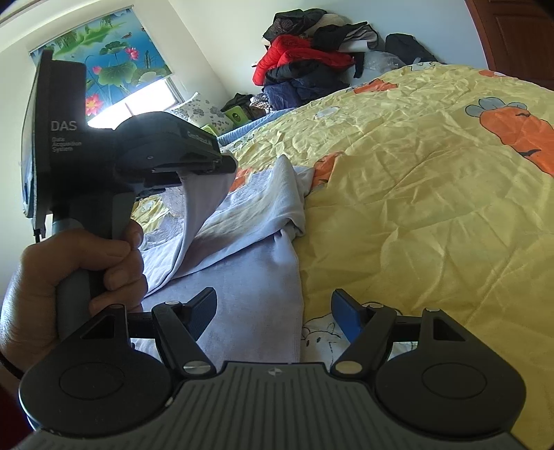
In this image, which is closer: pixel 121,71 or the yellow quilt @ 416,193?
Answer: the yellow quilt @ 416,193
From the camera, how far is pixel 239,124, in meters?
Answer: 2.276 m
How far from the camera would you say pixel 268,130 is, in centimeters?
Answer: 67.2 cm
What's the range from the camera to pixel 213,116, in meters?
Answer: 2.154 m
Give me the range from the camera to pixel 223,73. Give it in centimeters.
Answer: 246.7 cm
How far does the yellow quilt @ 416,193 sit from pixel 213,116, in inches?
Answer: 91.1 in
